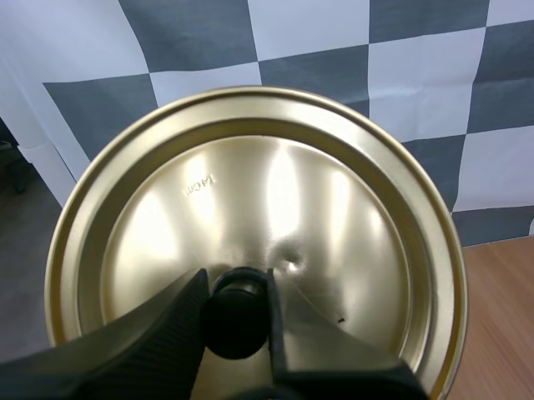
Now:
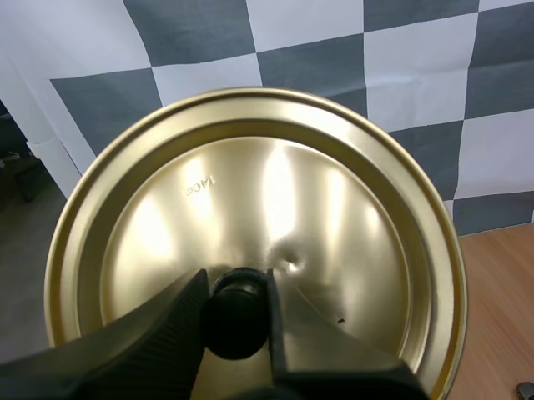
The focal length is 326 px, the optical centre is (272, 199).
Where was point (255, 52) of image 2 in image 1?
[257, 61]
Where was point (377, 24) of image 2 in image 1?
[383, 36]
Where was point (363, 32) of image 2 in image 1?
[368, 43]
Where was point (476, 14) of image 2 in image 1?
[483, 29]
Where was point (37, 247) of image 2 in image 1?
[29, 241]
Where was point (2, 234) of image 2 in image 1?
out of view
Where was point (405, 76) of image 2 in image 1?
[410, 89]
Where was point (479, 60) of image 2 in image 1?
[484, 75]
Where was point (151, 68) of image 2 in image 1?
[149, 74]
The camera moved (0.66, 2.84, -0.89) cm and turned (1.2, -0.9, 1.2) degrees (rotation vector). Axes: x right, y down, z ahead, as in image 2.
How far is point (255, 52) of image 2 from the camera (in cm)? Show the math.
Match in image 1: (257, 61)
Lens distortion: small
Without the rotation = (257, 61) rotated by (-1.2, 0.9, -1.2) degrees = (259, 69)
Disparity in y = 69 − 52 = 17 px
Pixels from centre = 69 − 199 = -130 px
Depth = (focal length × move down − pixels from centre × move ahead) ÷ disparity = (326 × 2.84 − (-130) × (-0.89)) ÷ 17 = (925.84 − 115.7) ÷ 17 = 810.14 ÷ 17 = 47.7 cm
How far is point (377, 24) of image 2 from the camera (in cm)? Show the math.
Match in image 1: (383, 36)
Lens distortion: small
Without the rotation = (383, 36) rotated by (-1.2, 0.9, -1.2) degrees = (384, 41)
Disparity in y = 41 − 24 = 17 px
Pixels from centre = 41 − 199 = -158 px
Depth = (focal length × move down − pixels from centre × move ahead) ÷ disparity = (326 × 2.84 − (-158) × (-0.89)) ÷ 17 = (925.84 − 140.62) ÷ 17 = 785.22 ÷ 17 = 46.2 cm
